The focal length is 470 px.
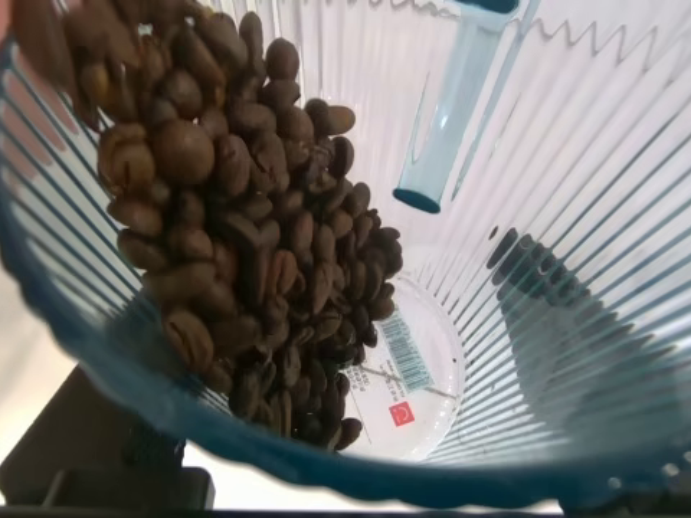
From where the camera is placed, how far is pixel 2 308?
0.618ft

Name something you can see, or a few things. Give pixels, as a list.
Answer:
- cup [583,217]

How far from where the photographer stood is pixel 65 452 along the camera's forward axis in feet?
0.225

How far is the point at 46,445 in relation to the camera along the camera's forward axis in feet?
0.224

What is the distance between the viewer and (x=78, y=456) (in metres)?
0.069
